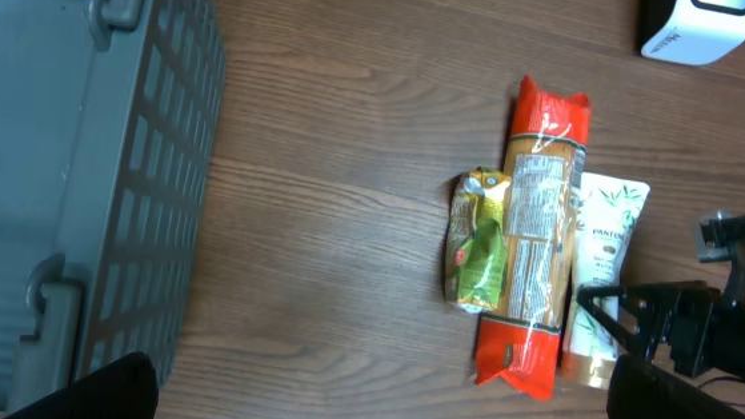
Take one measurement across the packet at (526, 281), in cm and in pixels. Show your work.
Physical span ~ 28.1 cm
Opposite edges: (512, 385), (554, 94)
Span in pixels = sqrt((554 - 512)**2 + (385 - 94)**2) = 294 px
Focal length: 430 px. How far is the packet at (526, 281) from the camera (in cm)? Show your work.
Distance = focal length * physical span / span in pixels = 430 * 28.1 / 294 = 41.1 cm
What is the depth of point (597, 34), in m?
0.476
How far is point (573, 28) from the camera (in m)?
0.474
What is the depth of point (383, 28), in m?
0.452
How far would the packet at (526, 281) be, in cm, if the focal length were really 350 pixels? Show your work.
Distance = focal length * physical span / span in pixels = 350 * 28.1 / 294 = 33.5 cm
